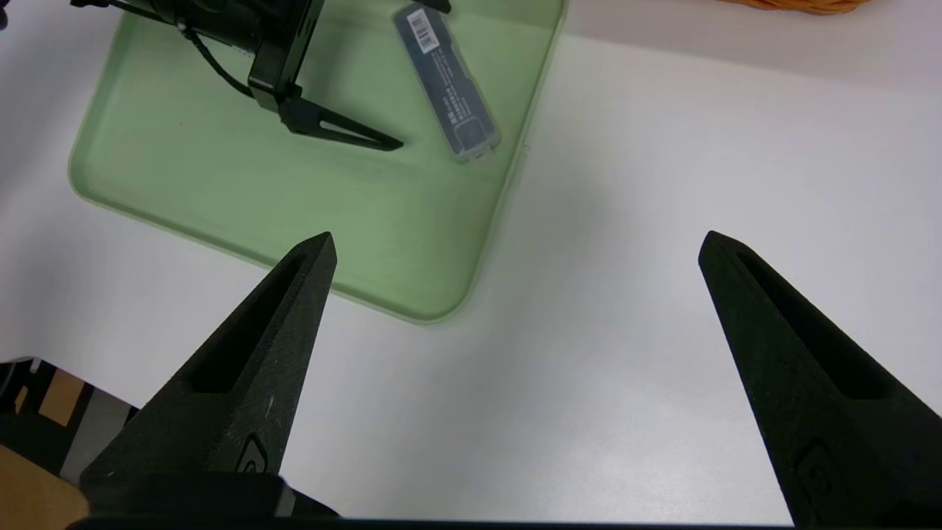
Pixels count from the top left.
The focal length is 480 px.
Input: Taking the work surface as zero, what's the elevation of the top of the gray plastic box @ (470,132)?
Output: 1.8 cm.
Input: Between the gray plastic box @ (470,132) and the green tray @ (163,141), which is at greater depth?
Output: The green tray.
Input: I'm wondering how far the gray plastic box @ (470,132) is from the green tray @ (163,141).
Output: 27.5 cm.
